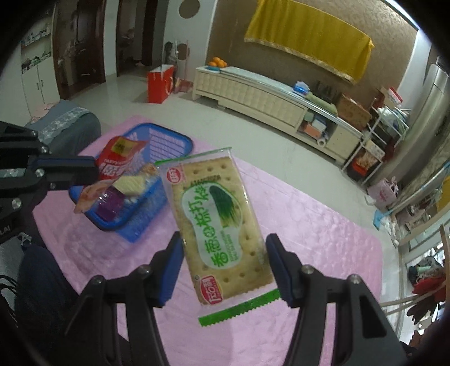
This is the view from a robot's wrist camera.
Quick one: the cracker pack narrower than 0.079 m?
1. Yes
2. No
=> 1. Yes
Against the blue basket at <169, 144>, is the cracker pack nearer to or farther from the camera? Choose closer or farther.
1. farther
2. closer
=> 2. closer
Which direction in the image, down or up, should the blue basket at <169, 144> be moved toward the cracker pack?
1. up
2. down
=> 2. down
